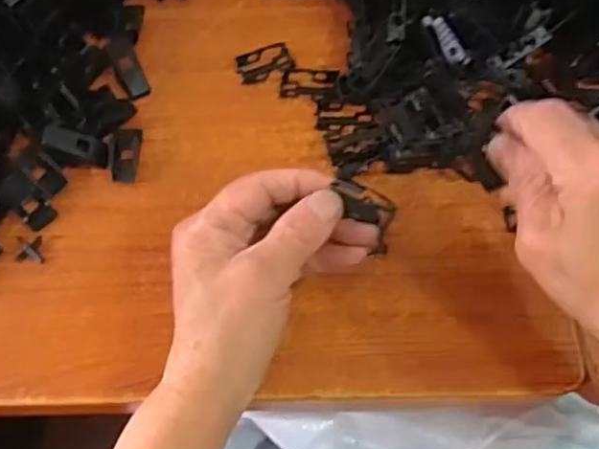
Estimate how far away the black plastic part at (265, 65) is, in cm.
45.2
